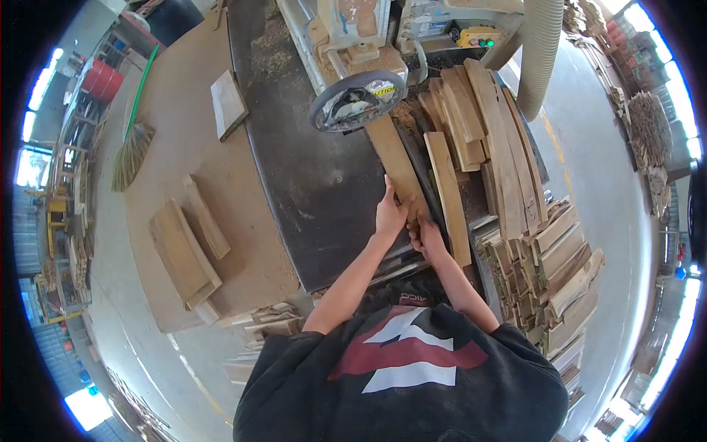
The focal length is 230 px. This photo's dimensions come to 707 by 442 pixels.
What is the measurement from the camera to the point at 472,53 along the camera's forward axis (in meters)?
0.619

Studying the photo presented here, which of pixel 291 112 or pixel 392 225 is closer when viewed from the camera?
pixel 392 225

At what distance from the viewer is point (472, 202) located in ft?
1.972

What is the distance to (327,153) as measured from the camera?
0.600 meters

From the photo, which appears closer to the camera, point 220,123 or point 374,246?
point 374,246

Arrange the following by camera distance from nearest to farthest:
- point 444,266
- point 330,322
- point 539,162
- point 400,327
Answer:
point 400,327
point 330,322
point 444,266
point 539,162

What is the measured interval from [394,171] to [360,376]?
47.1 cm

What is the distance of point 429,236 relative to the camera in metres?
0.515

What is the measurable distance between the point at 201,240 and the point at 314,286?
393 mm

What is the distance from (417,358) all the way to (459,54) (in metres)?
0.927

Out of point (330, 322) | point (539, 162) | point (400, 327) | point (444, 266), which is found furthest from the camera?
point (539, 162)

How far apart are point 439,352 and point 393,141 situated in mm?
499

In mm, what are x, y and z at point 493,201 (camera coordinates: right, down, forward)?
(379, -39, 561)

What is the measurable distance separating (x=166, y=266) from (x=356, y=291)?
60.7 cm

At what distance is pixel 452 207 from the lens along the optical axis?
0.518 metres

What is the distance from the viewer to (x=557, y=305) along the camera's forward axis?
600 millimetres

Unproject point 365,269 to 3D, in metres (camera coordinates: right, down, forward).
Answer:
(0.011, 0.111, 0.459)

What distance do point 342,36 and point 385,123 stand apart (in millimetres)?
267

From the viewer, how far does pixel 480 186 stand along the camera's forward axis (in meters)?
0.595

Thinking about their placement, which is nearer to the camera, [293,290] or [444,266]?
[444,266]

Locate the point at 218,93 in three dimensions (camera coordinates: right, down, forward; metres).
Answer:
(-0.494, -0.425, 0.590)

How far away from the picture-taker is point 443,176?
0.524m

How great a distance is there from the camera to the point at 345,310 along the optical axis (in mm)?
434
